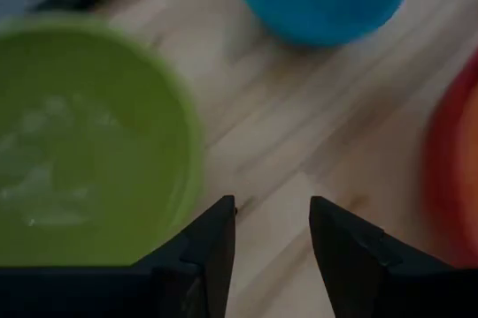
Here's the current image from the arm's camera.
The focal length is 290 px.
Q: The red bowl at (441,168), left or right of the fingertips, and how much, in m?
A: 0.111 to the right
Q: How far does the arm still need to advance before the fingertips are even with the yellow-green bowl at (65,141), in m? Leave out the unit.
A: 0.136
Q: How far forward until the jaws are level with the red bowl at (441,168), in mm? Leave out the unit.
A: 75
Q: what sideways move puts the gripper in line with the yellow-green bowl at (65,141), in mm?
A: 170 to the left
